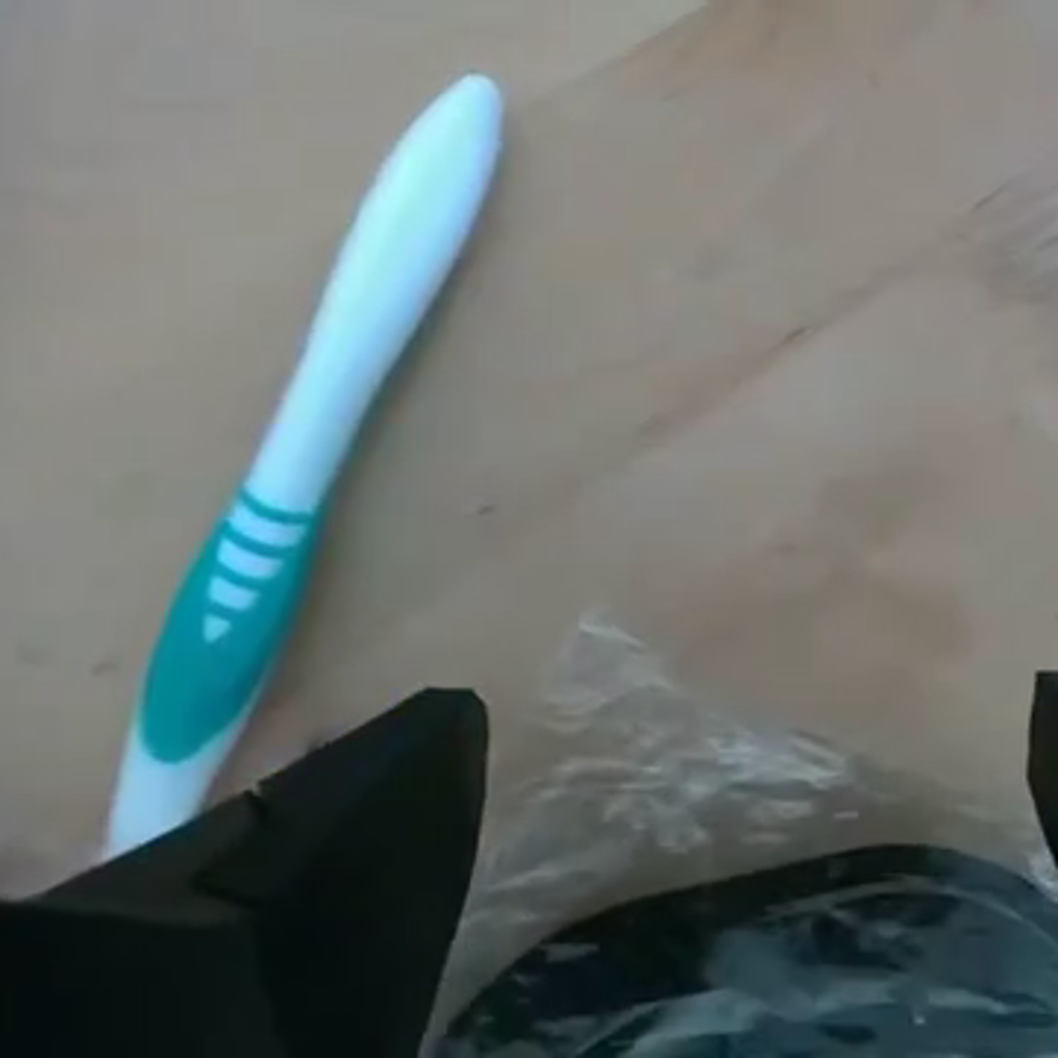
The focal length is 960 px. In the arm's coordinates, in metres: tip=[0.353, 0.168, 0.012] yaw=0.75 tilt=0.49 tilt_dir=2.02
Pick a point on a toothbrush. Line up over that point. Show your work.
Toothbrush: at (236, 601)
Going straight down, the gripper lands at: (725, 699)
Offset right in the picture ≈ -0.059 m
Offset up in the picture ≈ 0.011 m
Picture right, in the arm's axes = (cos(yaw), sin(yaw)) = (cos(0.75), sin(0.75)) = (0.732, 0.682)
Picture up, in the arm's axes = (-sin(yaw), cos(yaw)) = (-0.682, 0.732)
Move = offset right × picture right + offset up × picture up = -0.059 × (0.732, 0.682) + 0.011 × (-0.682, 0.732) = (-0.051, -0.032) m
New position = tip + move = (0.353, 0.168) + (-0.051, -0.032) = (0.302, 0.136) m
Distance to move = √((-0.051)² + (-0.032)²) = 0.060 m
Lined up before the move (within 0.02 m)? 0.060 ≥ 0.02, so no
